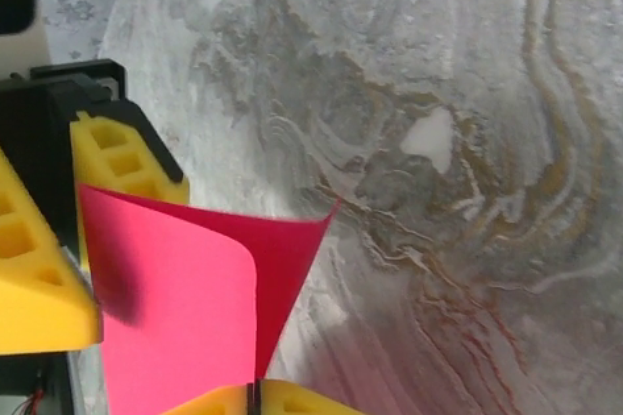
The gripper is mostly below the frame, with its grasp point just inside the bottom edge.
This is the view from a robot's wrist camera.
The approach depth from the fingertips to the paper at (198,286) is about 0.8 inches.
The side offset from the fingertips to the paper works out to 0.4 inches left.
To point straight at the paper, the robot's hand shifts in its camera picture up.
